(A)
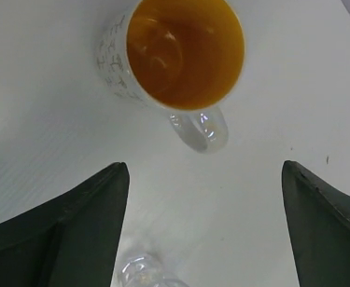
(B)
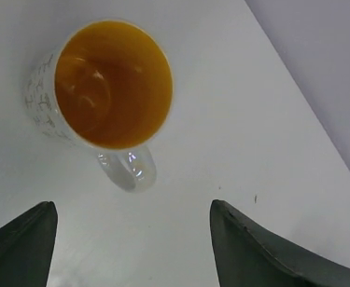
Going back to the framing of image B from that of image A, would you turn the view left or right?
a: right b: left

a

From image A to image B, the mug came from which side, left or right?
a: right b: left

a

